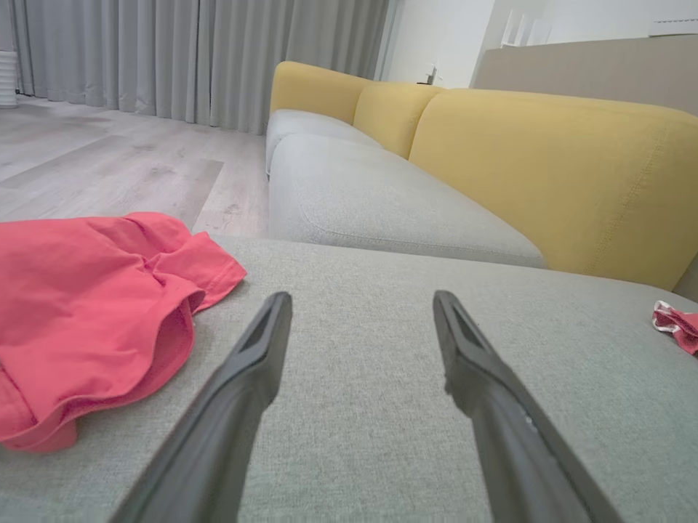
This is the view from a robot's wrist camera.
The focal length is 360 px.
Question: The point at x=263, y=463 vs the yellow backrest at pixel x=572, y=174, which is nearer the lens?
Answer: point at x=263, y=463

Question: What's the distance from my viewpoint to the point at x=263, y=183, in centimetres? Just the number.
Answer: 199.1

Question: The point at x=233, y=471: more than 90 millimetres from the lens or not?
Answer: Nope.

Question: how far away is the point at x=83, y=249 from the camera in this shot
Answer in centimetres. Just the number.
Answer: 24.6

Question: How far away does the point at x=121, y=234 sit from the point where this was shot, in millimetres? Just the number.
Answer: 286

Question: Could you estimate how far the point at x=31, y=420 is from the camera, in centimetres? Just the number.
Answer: 16.3

